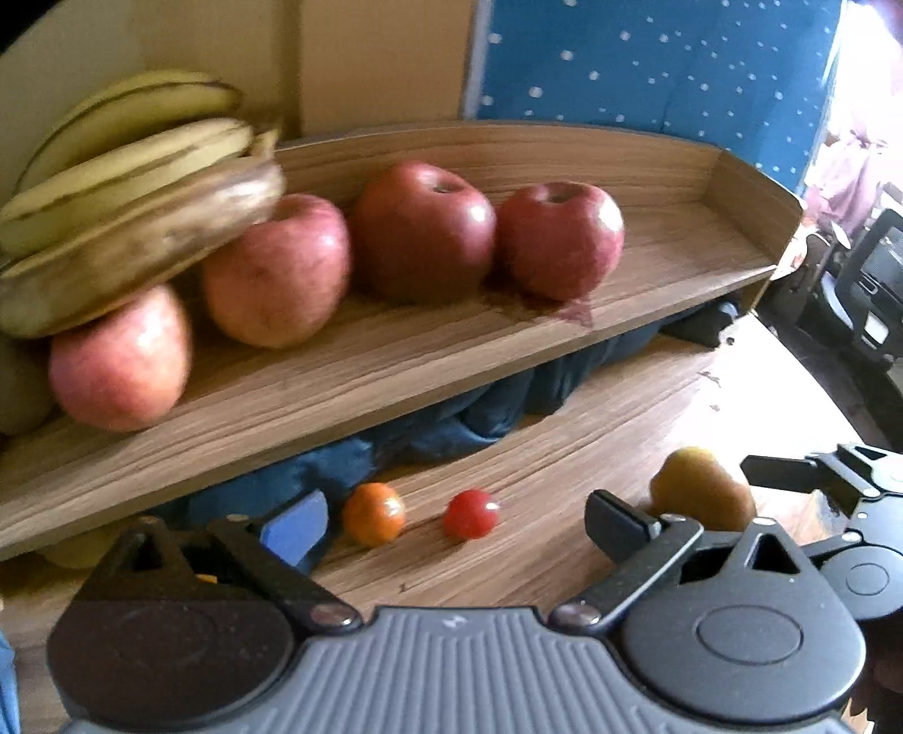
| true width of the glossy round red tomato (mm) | 25 |
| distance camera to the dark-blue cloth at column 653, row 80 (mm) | 219 |
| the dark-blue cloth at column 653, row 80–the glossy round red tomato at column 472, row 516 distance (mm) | 320 |
